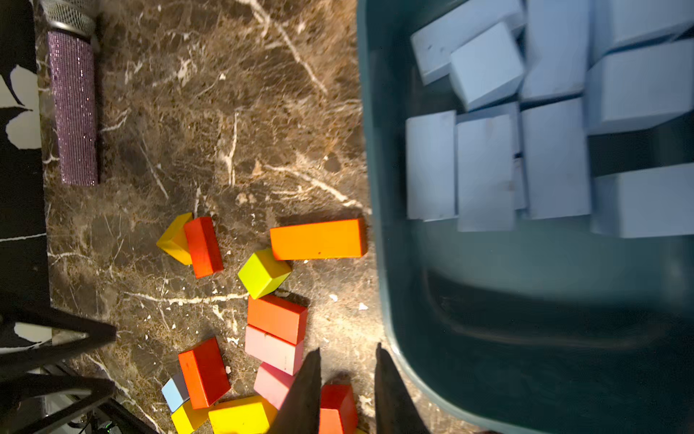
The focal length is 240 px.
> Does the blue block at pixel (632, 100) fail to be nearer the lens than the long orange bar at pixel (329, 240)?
no
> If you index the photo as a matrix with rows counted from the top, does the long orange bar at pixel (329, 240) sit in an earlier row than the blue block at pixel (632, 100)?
no
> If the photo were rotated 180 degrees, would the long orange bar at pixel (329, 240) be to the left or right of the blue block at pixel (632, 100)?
right
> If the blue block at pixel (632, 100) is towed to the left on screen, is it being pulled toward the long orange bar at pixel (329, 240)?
yes
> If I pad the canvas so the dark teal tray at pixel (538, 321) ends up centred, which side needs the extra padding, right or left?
right
